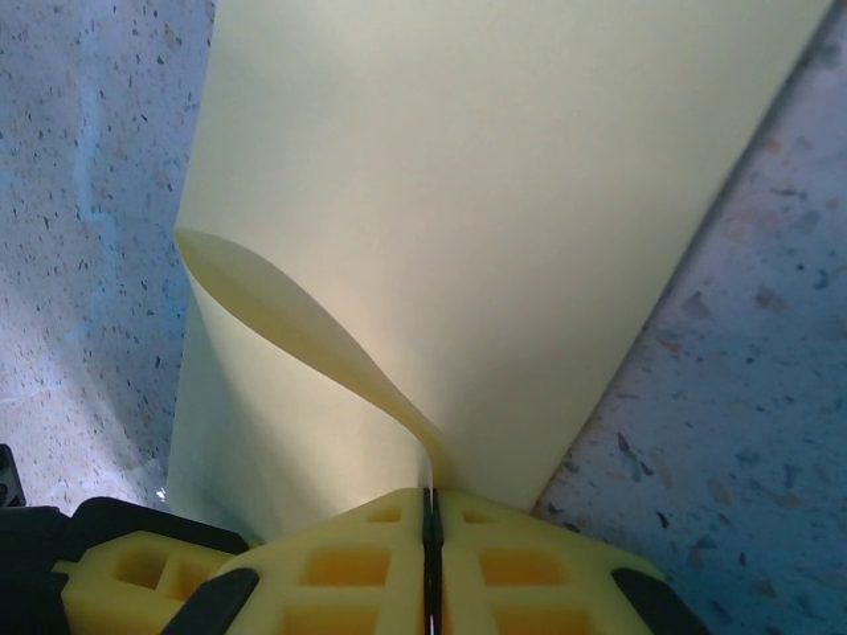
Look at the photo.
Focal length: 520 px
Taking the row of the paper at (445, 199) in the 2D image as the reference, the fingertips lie below it.
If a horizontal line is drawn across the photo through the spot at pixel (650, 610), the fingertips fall above it.
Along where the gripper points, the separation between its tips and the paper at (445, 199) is 0.012 meters.
